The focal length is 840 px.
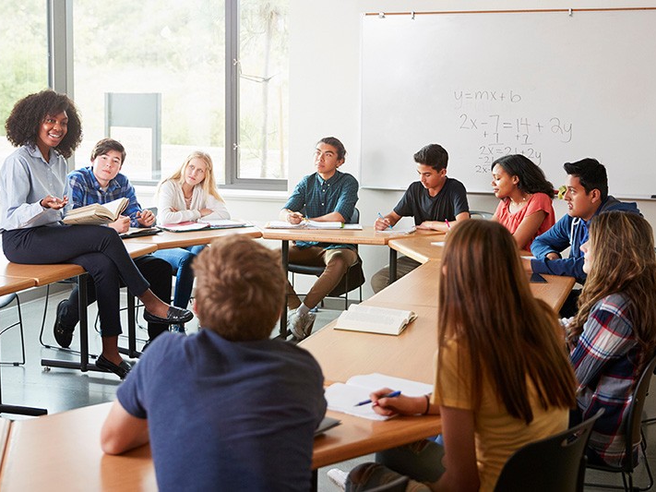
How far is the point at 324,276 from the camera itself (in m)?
5.35

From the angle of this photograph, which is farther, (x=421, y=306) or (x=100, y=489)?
(x=421, y=306)

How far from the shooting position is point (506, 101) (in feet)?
18.4

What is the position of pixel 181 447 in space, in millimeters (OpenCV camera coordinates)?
(-260, 357, 1486)

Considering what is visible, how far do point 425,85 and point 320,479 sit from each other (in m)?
3.27

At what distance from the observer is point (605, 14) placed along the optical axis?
5.35 metres

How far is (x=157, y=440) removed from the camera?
152 centimetres

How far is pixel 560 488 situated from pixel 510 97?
4.10 meters

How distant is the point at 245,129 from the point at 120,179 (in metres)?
1.66

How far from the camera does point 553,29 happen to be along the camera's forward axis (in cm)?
547

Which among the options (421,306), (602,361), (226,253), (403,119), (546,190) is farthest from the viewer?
(403,119)

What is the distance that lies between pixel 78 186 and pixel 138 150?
1928 millimetres

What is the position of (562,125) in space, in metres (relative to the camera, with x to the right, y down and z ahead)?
(1.55, -0.80, 5.52)

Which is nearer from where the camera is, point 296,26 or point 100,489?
point 100,489

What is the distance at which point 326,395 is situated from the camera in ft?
7.06

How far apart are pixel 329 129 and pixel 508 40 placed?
1388mm

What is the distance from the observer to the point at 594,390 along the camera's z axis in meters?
2.65

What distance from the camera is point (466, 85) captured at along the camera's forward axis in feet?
18.6

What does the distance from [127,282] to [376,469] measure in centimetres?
242

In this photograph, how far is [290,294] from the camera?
544 cm

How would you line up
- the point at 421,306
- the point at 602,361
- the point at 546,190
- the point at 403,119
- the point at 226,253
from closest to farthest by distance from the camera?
the point at 226,253, the point at 602,361, the point at 421,306, the point at 546,190, the point at 403,119

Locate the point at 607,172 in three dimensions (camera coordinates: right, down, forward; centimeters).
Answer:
(182, -48, 546)

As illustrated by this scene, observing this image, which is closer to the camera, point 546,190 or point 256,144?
point 546,190
